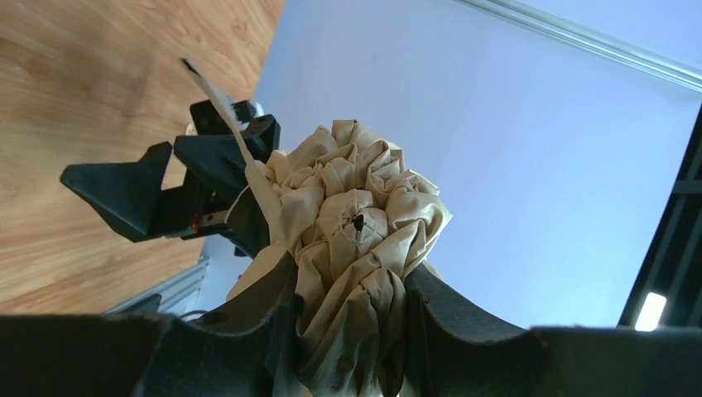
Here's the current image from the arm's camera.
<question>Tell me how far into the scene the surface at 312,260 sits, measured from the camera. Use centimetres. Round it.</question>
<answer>Roughly 11 cm.</answer>
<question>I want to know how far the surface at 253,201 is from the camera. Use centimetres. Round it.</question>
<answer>Roughly 27 cm.</answer>
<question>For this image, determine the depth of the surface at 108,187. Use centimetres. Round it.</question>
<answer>Roughly 26 cm.</answer>
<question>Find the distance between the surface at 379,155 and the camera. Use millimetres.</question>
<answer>Roughly 129 mm.</answer>
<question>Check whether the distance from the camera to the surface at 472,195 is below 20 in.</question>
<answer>No.</answer>
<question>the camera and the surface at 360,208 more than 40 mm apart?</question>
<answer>Yes.</answer>
